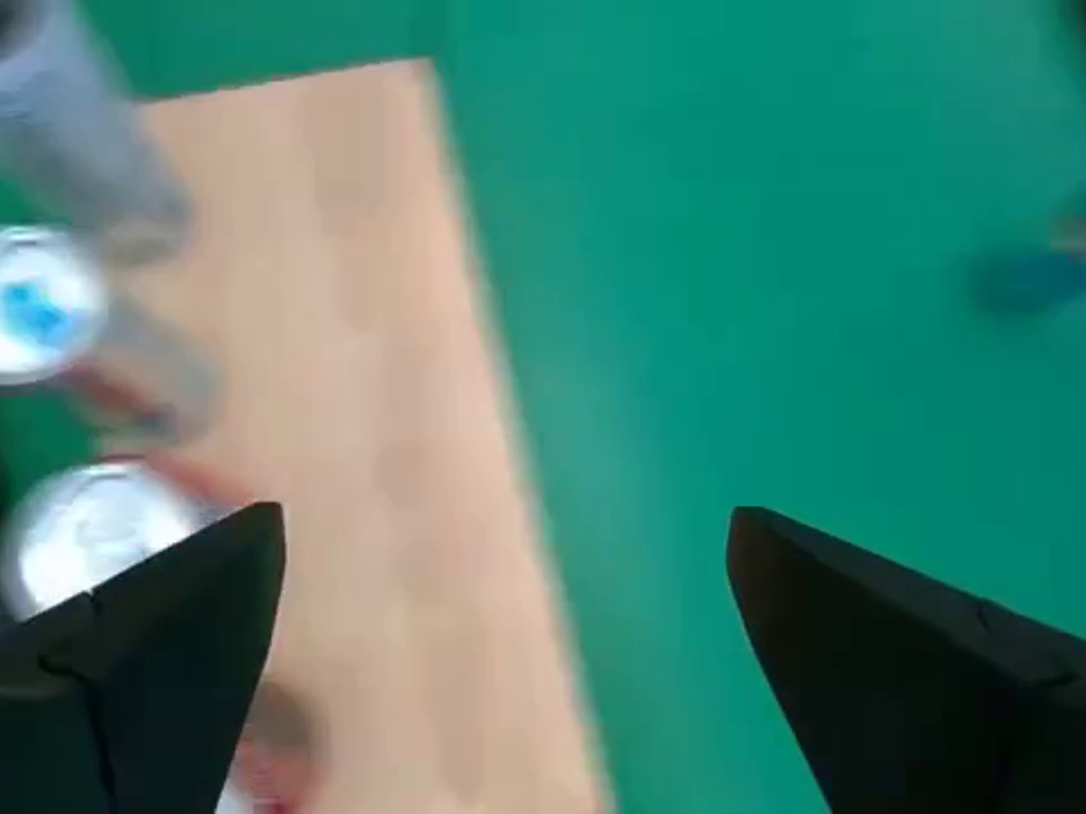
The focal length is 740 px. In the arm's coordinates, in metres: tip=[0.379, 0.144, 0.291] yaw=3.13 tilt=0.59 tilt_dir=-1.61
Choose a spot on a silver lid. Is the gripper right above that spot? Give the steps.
Silver lid: at (14, 297)
Where the gripper would land: (451, 568)
Error right in the picture ≈ -0.143 m
Error up in the picture ≈ 0.080 m
Picture right, in the arm's axes = (cos(yaw), sin(yaw)) = (cos(3.13), sin(3.13)) = (-1.000, 0.012)
Picture up, in the arm's axes = (-sin(yaw), cos(yaw)) = (-0.012, -1.000)
Move = error right · picture right + error up · picture up = -0.143 · (-1.000, 0.012) + 0.080 · (-0.012, -1.000) = (0.142, -0.082) m
New position = tip + move = (0.379, 0.144) + (0.142, -0.082) = (0.521, 0.062) m
Distance to move = √(0.142² + (-0.082)²) = 0.164 m
Lined up (within 0.02 m)? 0.164 ≥ 0.02, so no
